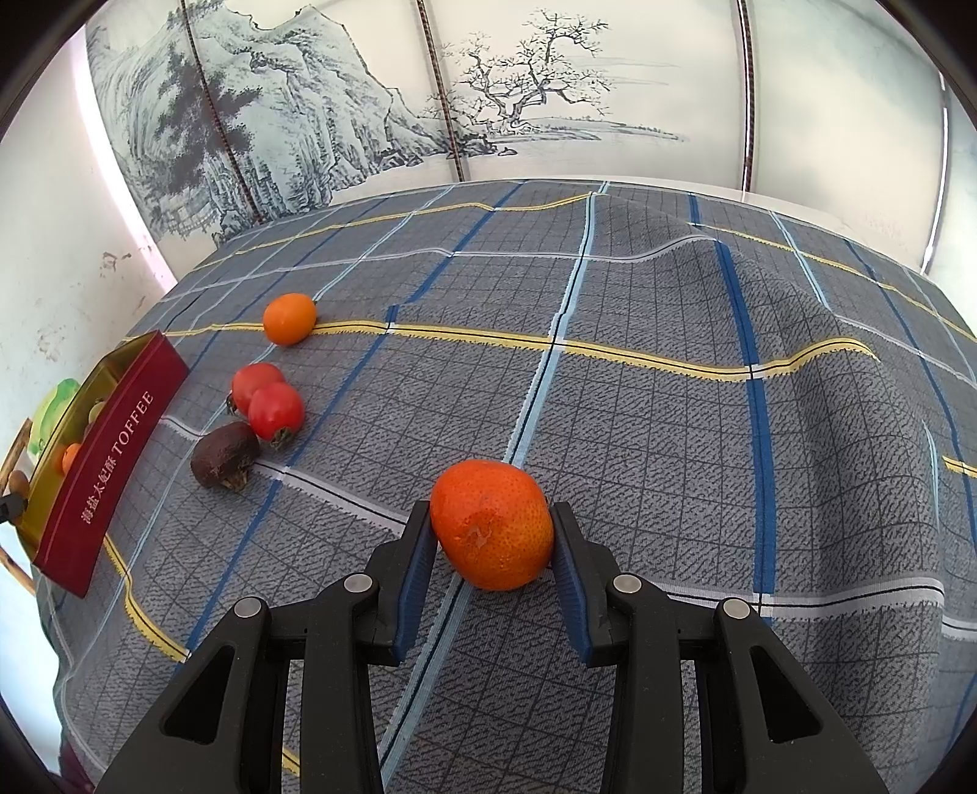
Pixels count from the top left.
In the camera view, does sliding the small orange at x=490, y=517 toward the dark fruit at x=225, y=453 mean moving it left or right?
Left.
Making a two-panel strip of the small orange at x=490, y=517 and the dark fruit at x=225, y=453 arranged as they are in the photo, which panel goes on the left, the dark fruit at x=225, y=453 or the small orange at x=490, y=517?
The dark fruit.
